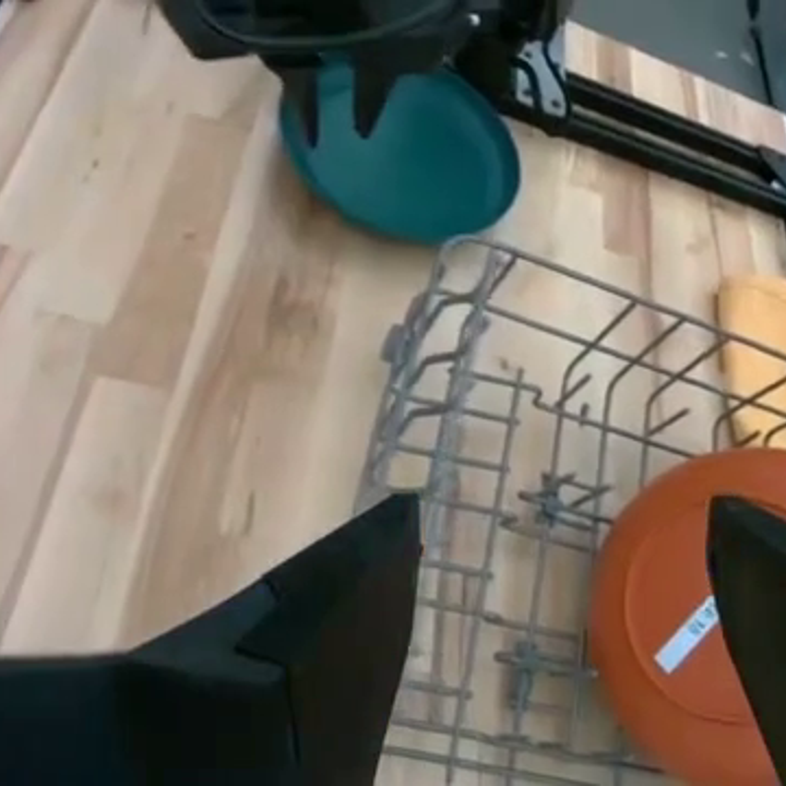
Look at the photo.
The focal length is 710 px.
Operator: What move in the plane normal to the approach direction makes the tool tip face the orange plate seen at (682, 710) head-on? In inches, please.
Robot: right: 3.4 inches, then down: 9.1 inches
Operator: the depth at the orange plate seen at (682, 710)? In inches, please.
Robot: 14.7 inches
